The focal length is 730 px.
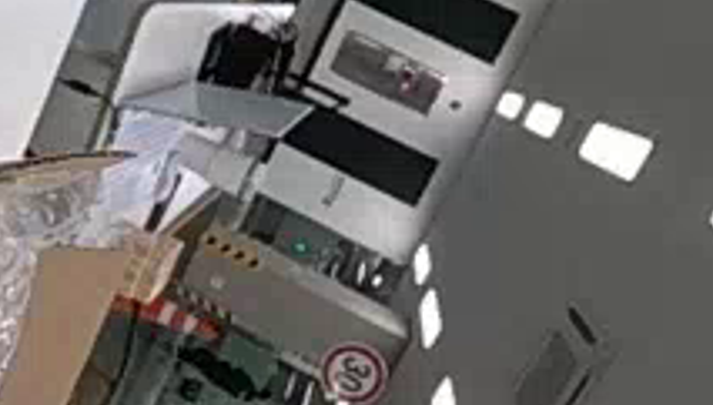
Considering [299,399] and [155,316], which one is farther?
[299,399]

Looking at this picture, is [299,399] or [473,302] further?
[299,399]

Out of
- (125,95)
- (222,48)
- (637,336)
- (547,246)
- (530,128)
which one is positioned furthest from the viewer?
(530,128)

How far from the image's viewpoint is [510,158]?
8297mm

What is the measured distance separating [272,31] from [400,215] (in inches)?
375.25

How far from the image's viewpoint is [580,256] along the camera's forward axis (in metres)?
5.068

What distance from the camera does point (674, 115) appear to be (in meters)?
4.762

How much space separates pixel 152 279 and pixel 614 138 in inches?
188.48

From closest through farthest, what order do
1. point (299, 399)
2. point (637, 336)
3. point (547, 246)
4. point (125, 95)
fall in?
point (125, 95) < point (637, 336) < point (547, 246) < point (299, 399)

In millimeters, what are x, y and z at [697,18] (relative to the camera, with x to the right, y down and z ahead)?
(2254, -1244, 5199)

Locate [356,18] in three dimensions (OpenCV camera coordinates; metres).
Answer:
(-0.032, -2.724, 10.736)

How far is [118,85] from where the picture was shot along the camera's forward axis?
972 millimetres

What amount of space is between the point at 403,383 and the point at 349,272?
11.786 feet

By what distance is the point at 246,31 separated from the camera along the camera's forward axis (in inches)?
58.93

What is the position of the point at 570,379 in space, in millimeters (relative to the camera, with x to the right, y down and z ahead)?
(1147, 970, 4213)

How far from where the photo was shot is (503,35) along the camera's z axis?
10.585 m

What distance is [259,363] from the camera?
12304 millimetres

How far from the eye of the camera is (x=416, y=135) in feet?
35.959

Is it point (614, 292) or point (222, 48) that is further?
point (614, 292)

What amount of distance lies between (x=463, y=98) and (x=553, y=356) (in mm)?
6695

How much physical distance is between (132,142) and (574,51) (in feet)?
24.750

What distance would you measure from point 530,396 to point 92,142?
4068 millimetres

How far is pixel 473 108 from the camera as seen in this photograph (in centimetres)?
1081.1
